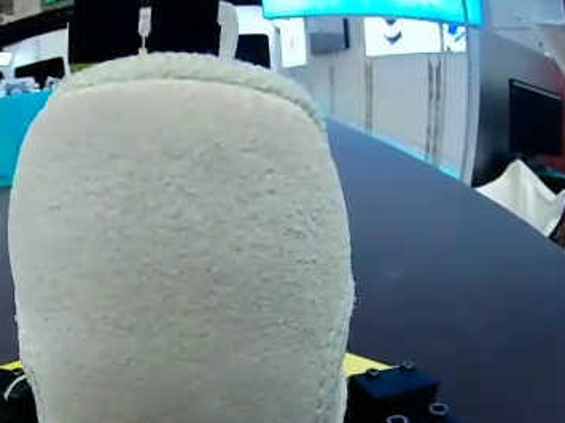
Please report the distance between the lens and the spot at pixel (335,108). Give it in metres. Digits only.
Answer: 5.352
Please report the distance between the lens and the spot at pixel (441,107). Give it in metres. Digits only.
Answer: 3.351
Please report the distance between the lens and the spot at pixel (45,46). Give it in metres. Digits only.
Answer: 4.787
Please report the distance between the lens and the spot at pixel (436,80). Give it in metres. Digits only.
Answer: 3.329
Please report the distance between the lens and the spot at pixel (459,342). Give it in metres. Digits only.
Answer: 0.160
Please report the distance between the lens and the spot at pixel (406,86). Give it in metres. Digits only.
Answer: 3.847
